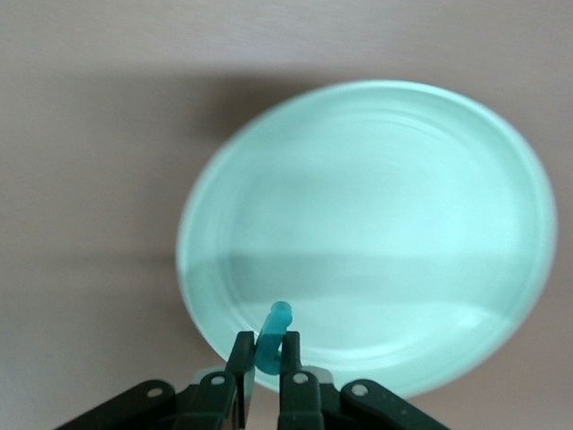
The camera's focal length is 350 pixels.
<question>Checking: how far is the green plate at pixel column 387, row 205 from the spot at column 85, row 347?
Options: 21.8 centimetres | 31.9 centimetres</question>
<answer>21.8 centimetres</answer>
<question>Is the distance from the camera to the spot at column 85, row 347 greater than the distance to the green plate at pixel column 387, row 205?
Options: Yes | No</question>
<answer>Yes</answer>
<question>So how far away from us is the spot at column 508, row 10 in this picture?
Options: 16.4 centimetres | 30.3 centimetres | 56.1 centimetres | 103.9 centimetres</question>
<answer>16.4 centimetres</answer>
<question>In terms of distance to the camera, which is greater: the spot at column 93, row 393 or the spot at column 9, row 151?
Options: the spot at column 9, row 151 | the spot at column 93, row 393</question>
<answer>the spot at column 93, row 393</answer>
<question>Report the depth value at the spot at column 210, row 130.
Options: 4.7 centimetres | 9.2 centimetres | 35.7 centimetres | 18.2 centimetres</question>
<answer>18.2 centimetres</answer>
